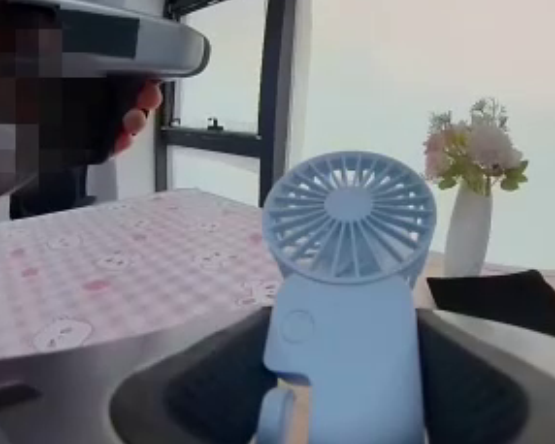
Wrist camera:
<question>Tell me which of the point at (97, 313) and the point at (424, 204) is more distant from the lens.</question>
<answer>The point at (97, 313) is further away.</answer>
<question>what depth is the point at (367, 349) at
Roughly is fine.</question>
<answer>Close to 8 cm.</answer>
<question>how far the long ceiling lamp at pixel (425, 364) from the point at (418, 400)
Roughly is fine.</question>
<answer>I don't see any long ceiling lamp in this image.</answer>
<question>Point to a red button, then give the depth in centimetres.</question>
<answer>This photo doesn't show any red button.</answer>
